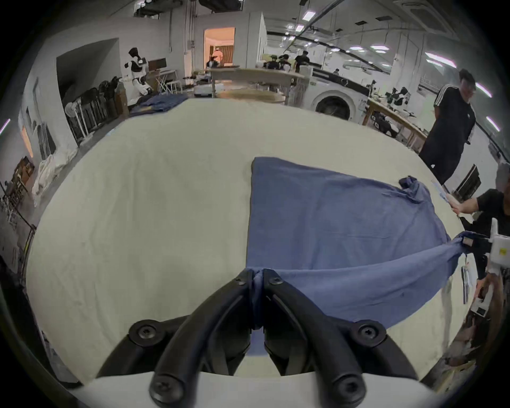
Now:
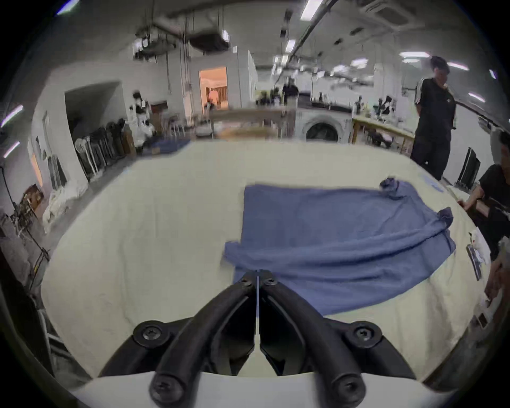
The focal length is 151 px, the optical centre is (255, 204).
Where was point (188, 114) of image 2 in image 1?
[188, 72]
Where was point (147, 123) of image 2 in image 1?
[143, 82]
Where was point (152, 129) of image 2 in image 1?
[148, 88]
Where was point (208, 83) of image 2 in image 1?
[213, 42]
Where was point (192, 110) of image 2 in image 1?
[192, 68]
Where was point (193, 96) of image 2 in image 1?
[195, 54]
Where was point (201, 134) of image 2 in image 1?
[200, 93]
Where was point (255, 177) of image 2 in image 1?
[264, 150]
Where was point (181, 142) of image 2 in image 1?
[177, 100]
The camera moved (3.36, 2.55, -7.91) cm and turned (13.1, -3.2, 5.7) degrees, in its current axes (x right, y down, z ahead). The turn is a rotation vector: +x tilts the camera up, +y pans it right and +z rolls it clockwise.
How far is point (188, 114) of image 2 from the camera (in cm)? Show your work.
Same point in image 1: (188, 72)
Lens distortion: too large to triangulate
Depth by eye: about 477.0 cm
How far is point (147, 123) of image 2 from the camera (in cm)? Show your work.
Same point in image 1: (143, 82)
Lens distortion: too large to triangulate
Depth by eye: about 253.2 cm
